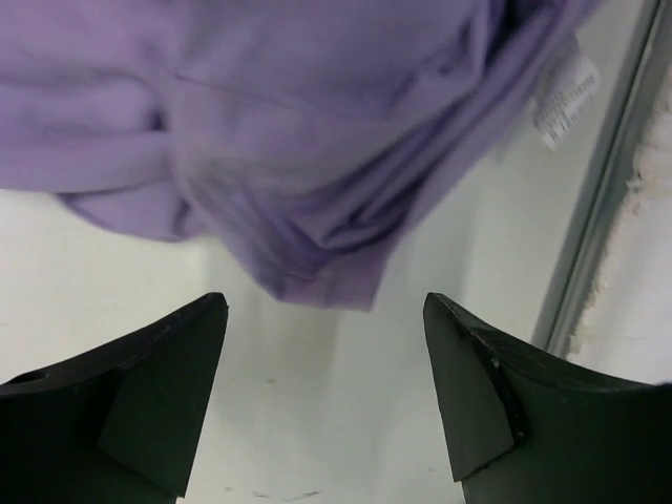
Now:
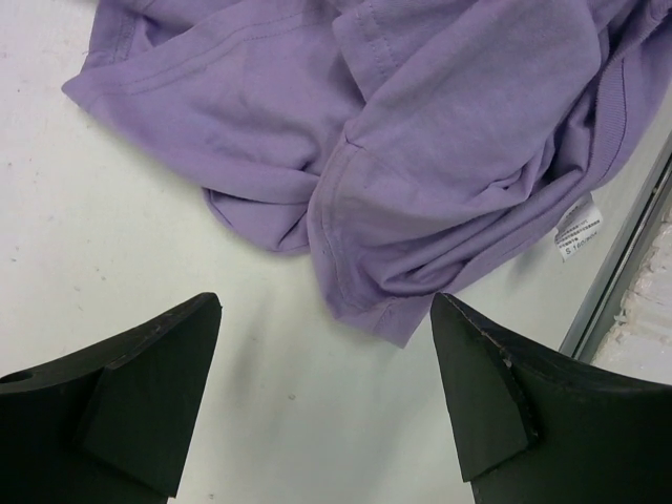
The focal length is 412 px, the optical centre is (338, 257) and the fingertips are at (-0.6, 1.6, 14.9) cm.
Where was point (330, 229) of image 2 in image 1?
[225, 197]
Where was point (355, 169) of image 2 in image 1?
[206, 119]
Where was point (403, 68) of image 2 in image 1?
out of view
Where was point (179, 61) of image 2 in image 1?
out of view
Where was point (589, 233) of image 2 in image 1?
[581, 101]
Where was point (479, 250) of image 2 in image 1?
[432, 164]
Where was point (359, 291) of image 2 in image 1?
[300, 254]
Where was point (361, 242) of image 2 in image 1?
[280, 193]
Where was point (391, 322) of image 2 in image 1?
[343, 289]
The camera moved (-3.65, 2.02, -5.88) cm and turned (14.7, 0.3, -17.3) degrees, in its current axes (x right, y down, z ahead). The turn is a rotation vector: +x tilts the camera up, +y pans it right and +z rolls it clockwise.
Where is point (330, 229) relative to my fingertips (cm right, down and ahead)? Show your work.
Match in image 1: (225, 197)
Lens distortion: small
Without the rotation = (225, 197) rotated by (-14.7, -0.3, 17.3) degrees = (231, 271)
Parallax in x = 231 - 330 = -99 px
Pixels from centre = 231 - 338 = -107 px
Depth = (focal length · move right - pixels from centre · move ahead) / parallax = (412 · (-3.65) - (-107) · (-5.88)) / (-99) = (-1503.8 - 629.16) / (-99) = -2132.96 / (-99) = 21.5 cm
Right of the camera = (x - centre x) · depth / focal length = (330 - 338) · 21.5 / 412 = -0.4 cm
Down from the camera = (y - centre y) · depth / focal length = (229 - 257) · 21.5 / 412 = -1.5 cm
Offset = (right, down, depth) - fingertips = (-0.4, -1.5, 21.5) - (-0.6, 1.6, 14.9) = (0.2, -3.1, 6.6) cm
Is that point where the fingertips would close? no
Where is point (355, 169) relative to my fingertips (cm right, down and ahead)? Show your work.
Match in image 1: (206, 119)
Lens distortion: small
Without the rotation = (206, 119) rotated by (-14.7, -0.3, 17.3) degrees = (241, 197)
Parallax in x = 241 - 355 = -114 px
Pixels from centre = 241 - 338 = -97 px
Depth = (focal length · move right - pixels from centre · move ahead) / parallax = (412 · (-3.65) - (-97) · (-5.88)) / (-114) = (-1503.8 - 570.36) / (-114) = -2074.16 / (-114) = 18.2 cm
Right of the camera = (x - centre x) · depth / focal length = (355 - 338) · 18.2 / 412 = 0.8 cm
Down from the camera = (y - centre y) · depth / focal length = (169 - 257) · 18.2 / 412 = -3.9 cm
Offset = (right, down, depth) - fingertips = (0.8, -3.9, 18.2) - (-0.6, 1.6, 14.9) = (1.4, -5.5, 3.3) cm
Is that point where the fingertips would close? no
